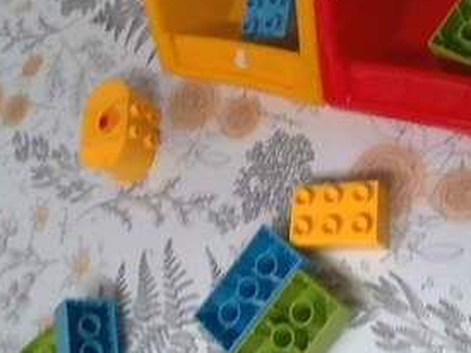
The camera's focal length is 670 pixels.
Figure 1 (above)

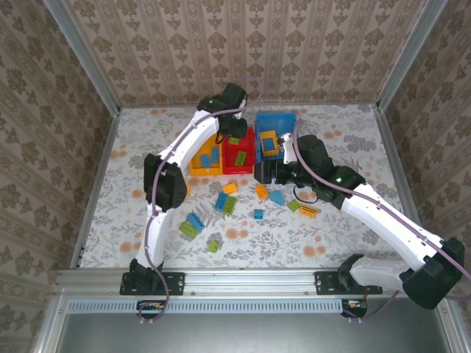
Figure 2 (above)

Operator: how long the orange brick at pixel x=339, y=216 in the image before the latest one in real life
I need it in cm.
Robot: 5.2 cm
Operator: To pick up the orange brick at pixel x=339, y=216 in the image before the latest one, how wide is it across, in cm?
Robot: 3.5 cm
